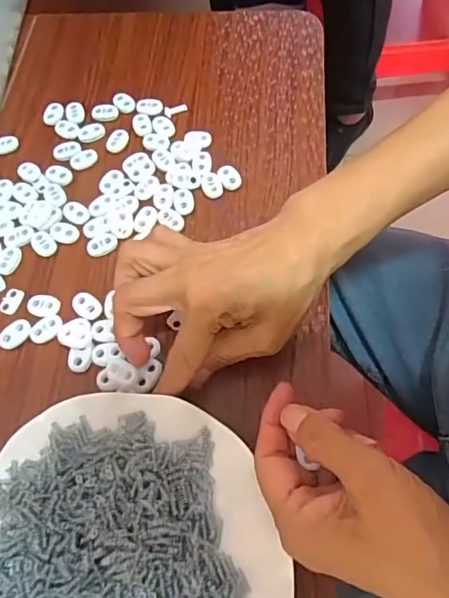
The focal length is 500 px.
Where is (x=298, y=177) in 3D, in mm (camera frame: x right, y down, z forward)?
(60, -100, 393)

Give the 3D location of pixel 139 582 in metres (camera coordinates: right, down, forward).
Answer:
(-0.043, 0.145, 0.284)

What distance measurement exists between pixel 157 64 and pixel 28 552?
15.38 inches

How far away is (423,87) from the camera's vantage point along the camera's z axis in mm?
1055

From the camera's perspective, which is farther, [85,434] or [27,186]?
[27,186]

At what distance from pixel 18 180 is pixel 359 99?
0.678 meters

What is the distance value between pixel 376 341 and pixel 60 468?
0.305m

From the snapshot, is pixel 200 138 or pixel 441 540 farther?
pixel 200 138

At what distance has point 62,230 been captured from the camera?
38.5 centimetres

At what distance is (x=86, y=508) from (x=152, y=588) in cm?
5.4

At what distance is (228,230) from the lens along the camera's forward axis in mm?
380

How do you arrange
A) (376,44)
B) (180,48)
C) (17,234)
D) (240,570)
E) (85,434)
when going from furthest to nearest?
1. (376,44)
2. (180,48)
3. (17,234)
4. (85,434)
5. (240,570)

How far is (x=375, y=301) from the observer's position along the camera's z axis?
484mm

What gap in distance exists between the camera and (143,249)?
311 millimetres

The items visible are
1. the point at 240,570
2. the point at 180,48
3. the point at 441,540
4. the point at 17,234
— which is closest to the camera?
the point at 441,540

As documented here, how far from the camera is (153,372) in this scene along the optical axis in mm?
338

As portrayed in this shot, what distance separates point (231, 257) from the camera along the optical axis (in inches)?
11.66

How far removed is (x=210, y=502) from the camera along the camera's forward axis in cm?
29.7

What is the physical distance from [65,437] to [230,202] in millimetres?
199

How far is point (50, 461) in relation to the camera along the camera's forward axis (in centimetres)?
30.8

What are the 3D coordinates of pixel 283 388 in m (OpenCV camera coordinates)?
(0.035, 0.048, 0.295)

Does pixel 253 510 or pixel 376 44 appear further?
pixel 376 44

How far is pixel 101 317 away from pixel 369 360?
269mm
